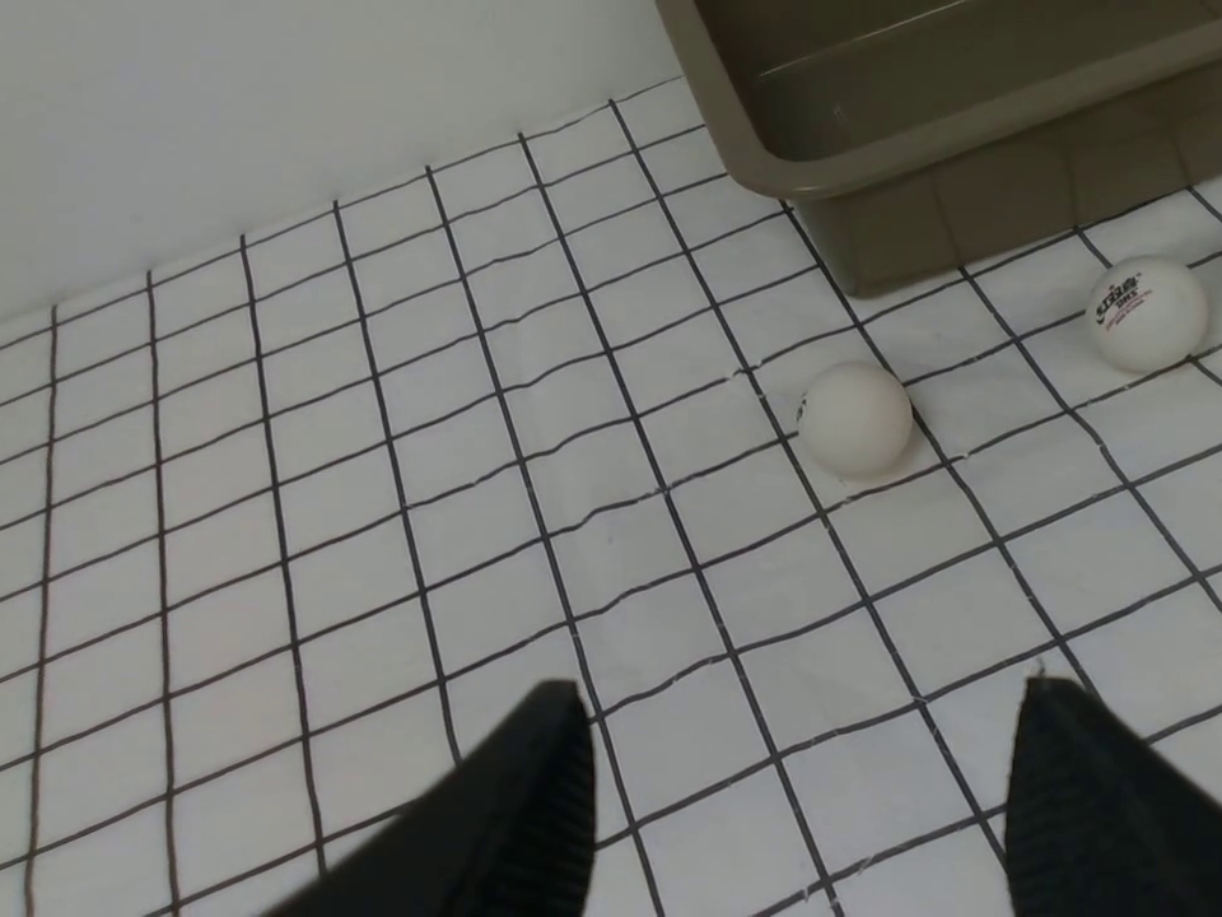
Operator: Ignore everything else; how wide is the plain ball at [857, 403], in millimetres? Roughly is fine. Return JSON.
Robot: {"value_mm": 38}
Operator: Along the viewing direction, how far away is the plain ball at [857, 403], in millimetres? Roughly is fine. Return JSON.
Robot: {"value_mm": 386}
